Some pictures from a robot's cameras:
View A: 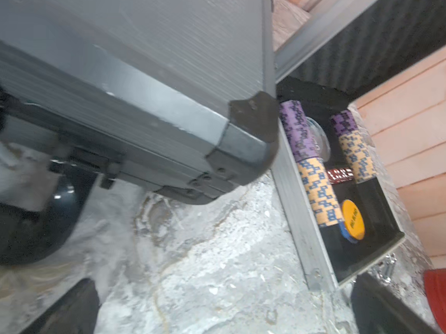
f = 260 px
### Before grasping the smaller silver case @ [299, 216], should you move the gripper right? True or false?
True.

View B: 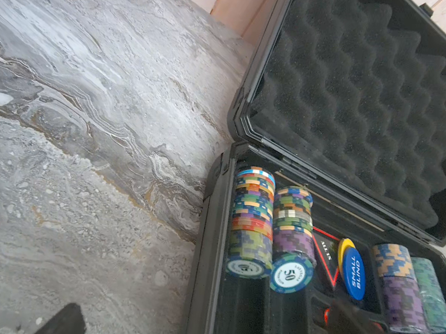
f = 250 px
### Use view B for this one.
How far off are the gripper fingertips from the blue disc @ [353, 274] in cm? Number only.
22.2

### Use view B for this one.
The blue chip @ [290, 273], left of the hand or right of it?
right

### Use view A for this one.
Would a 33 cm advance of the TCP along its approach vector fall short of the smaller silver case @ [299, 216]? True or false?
False.

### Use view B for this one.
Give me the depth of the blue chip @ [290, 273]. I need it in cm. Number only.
20.7

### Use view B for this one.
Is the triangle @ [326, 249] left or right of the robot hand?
right

